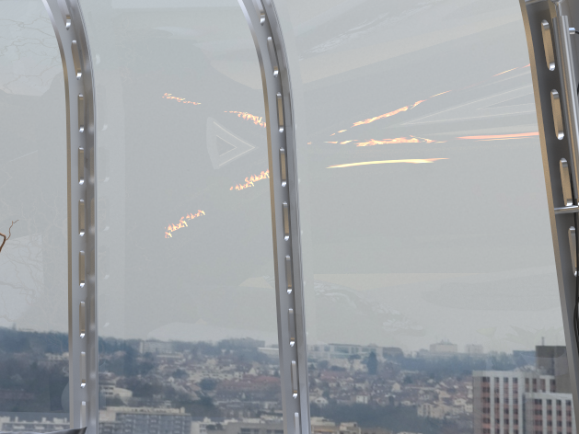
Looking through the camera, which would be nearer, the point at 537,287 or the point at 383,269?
the point at 537,287

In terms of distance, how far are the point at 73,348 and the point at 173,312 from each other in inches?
23.8

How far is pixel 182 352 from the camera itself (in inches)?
187

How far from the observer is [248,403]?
473cm

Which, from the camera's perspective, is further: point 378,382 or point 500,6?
point 378,382

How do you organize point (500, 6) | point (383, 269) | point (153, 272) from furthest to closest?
1. point (153, 272)
2. point (383, 269)
3. point (500, 6)

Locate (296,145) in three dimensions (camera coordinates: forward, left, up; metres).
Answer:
(4.56, -0.04, 0.40)

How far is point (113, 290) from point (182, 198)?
2.26ft

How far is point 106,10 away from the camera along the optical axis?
4395mm

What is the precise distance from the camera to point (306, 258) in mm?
4583

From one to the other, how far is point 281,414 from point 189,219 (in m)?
1.25

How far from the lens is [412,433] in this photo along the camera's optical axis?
4.27m

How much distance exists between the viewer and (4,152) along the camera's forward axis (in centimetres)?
477

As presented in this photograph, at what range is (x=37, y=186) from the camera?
15.6 feet

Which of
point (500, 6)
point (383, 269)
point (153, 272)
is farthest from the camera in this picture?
point (153, 272)

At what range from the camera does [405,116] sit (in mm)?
4144

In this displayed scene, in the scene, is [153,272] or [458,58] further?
[153,272]

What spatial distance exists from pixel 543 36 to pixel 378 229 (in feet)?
4.09

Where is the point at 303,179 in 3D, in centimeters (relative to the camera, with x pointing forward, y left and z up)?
(455, -8, 21)

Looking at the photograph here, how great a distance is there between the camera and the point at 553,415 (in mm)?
3819

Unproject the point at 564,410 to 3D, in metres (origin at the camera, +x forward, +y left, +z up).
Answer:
(3.78, -1.26, -0.89)

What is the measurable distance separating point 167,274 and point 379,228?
1284 mm

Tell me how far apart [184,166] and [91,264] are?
2.62 feet
